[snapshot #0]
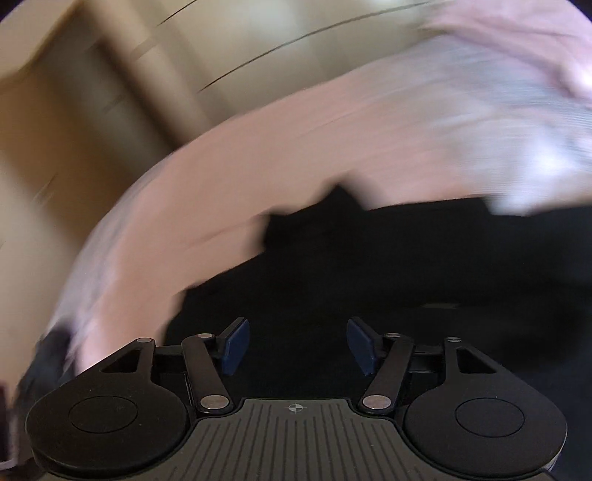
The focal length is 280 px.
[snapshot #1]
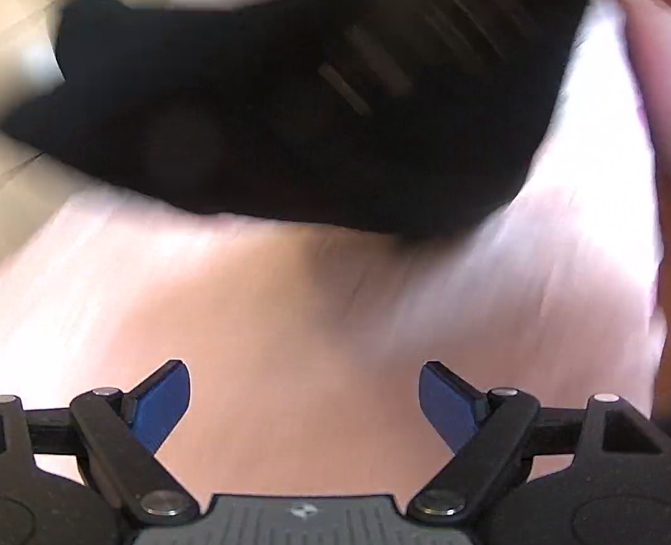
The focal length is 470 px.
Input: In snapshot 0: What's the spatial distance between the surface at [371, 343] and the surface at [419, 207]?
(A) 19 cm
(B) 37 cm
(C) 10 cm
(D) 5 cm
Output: A
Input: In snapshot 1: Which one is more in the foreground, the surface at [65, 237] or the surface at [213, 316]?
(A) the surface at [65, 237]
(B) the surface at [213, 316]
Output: B
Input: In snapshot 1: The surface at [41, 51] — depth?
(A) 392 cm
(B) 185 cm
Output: B
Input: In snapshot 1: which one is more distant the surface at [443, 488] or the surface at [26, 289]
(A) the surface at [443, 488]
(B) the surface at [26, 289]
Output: B
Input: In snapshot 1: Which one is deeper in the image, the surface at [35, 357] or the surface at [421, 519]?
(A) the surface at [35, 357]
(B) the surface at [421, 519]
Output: A
